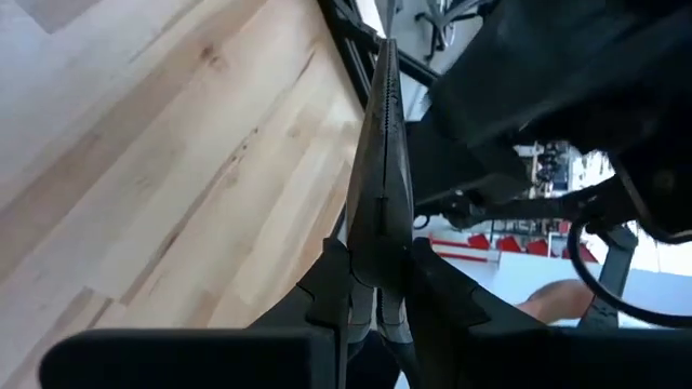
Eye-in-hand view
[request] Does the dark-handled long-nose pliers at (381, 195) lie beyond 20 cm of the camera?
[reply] No.
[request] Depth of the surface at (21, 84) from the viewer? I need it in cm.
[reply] 23.0
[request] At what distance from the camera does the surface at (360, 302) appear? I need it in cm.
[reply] 9.7
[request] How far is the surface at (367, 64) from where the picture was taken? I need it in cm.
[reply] 60.5
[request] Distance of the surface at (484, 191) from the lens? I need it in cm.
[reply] 16.1
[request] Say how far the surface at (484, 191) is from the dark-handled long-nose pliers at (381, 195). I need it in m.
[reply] 0.087
